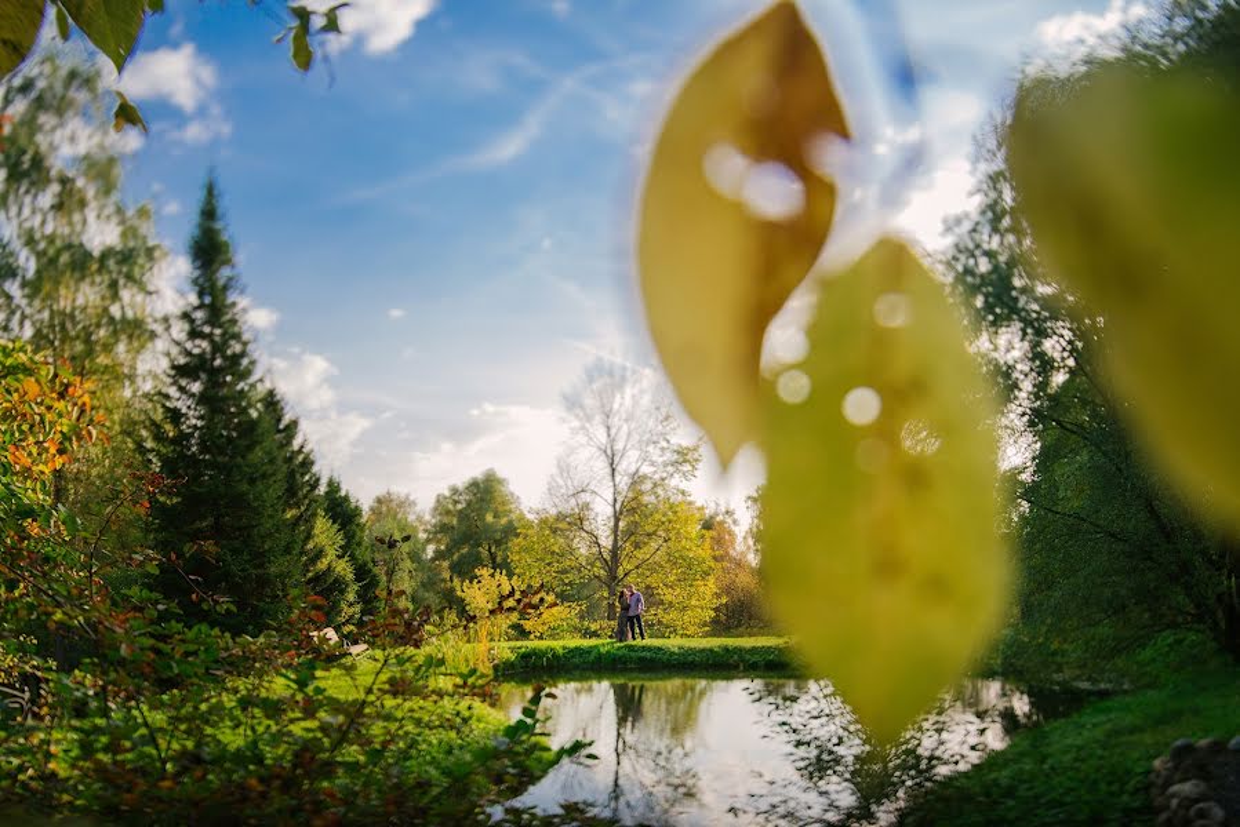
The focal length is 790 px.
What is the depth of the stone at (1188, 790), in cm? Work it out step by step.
Edge pixels: (1164, 792), (1208, 792)
Real size ≈ 21.9 cm
Size in pixels = 1208 − 1164 = 44 px
Distance = focal length × real size / size in pixels = 790 × 21.9 / 44 = 393.2 cm
